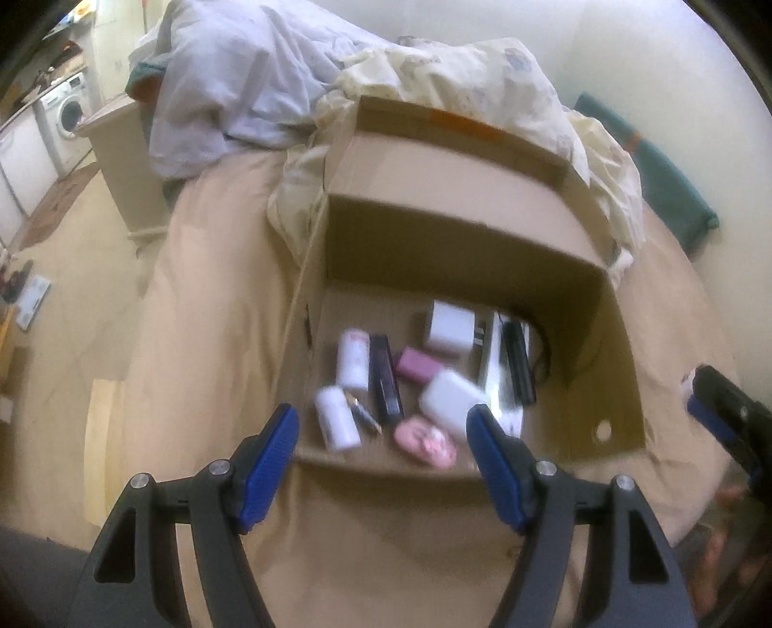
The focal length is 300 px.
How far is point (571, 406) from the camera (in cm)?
26.7
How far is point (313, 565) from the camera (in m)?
0.170
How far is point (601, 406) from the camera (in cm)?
22.6
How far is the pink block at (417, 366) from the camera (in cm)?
27.1
